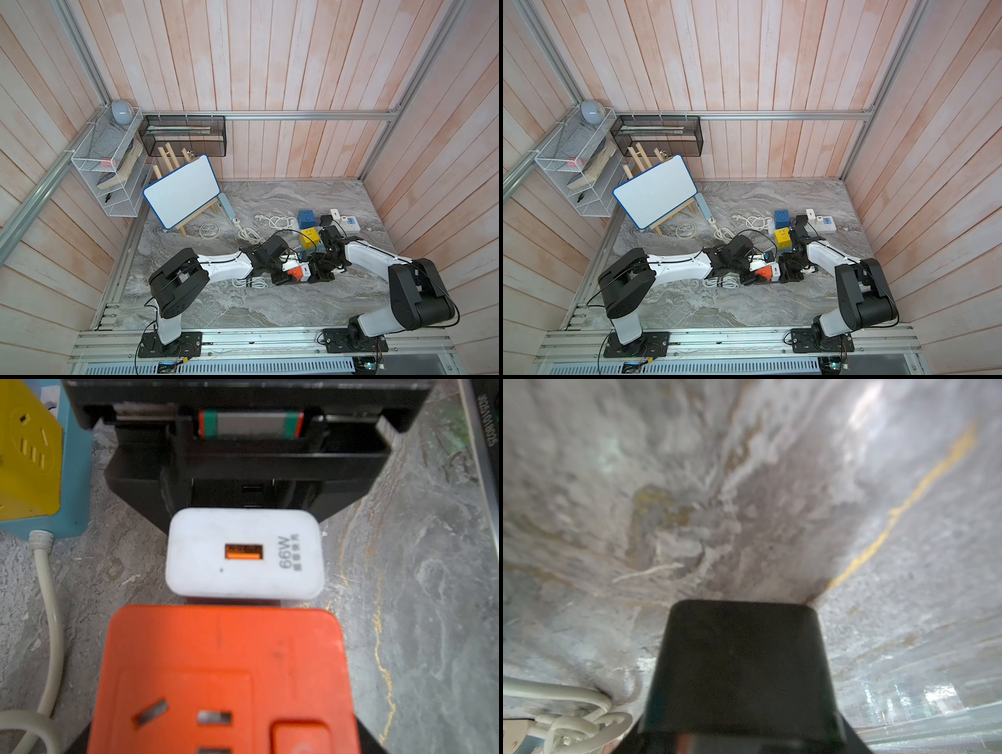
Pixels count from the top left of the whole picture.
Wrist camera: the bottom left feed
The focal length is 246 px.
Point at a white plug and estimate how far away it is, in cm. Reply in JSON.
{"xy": [244, 553], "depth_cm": 7.5}
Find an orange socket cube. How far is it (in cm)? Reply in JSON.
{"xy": [224, 678], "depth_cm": 5.6}
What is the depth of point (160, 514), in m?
0.103
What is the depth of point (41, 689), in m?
0.146
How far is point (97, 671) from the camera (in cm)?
14.7
